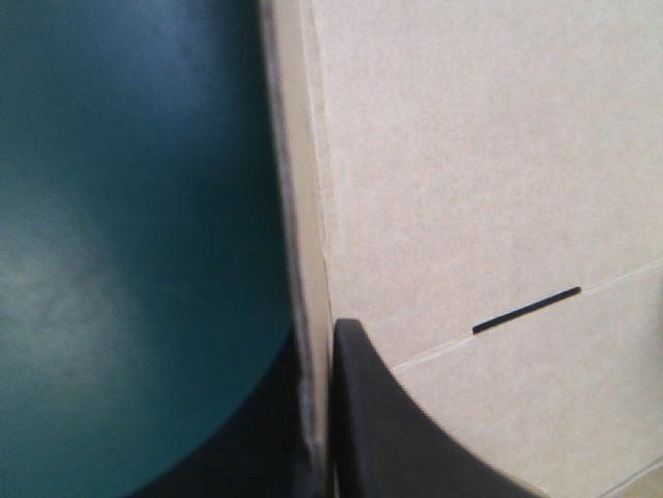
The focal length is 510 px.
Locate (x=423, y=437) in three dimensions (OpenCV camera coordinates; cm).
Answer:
(1.3, 3.0, 7.2)

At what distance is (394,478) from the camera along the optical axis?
61 millimetres

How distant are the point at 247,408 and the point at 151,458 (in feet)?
0.538

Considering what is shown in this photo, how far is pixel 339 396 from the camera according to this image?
9.4 cm

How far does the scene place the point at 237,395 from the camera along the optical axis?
220mm

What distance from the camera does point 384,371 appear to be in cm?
9.2

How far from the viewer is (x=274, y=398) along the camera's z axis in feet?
0.271

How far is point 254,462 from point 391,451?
1.8 cm

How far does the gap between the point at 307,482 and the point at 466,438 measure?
226 millimetres

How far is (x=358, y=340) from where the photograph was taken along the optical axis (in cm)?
10.4

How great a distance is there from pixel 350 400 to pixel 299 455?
0.018 m

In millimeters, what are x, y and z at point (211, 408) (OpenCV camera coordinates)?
(-49, 78, 219)

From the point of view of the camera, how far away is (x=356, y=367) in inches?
3.65

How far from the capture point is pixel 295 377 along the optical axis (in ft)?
0.293

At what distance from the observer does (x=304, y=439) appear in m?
0.072

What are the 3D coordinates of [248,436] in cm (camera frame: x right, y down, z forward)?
(-1.1, 3.0, 7.2)
